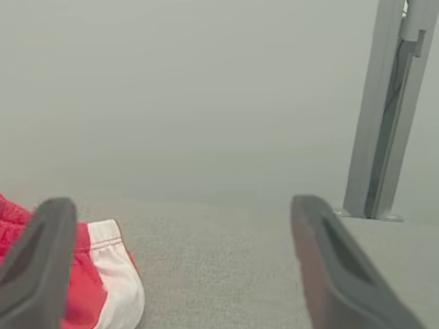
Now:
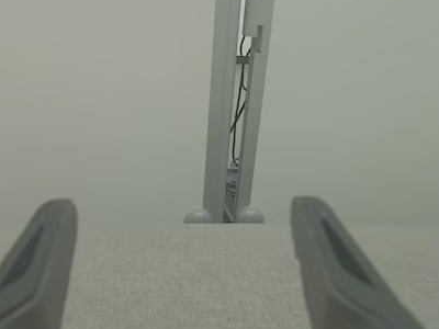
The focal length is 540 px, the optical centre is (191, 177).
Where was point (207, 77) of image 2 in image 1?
[361, 78]
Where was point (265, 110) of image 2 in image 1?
[417, 113]
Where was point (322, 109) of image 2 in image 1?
out of view
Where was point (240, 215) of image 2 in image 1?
[381, 213]
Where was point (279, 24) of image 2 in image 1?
out of view
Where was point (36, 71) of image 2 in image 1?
[198, 65]
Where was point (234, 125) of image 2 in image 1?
[381, 128]
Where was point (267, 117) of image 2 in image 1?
[417, 122]
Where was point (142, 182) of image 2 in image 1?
[285, 176]
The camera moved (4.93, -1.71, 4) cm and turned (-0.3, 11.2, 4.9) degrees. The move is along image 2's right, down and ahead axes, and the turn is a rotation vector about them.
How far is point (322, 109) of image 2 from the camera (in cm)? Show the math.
Match in image 1: out of view, so can't triangulate
Depth ~ 72.0 cm
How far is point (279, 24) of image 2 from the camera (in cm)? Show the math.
Match in image 1: out of view, so can't triangulate
Depth ~ 67.4 cm
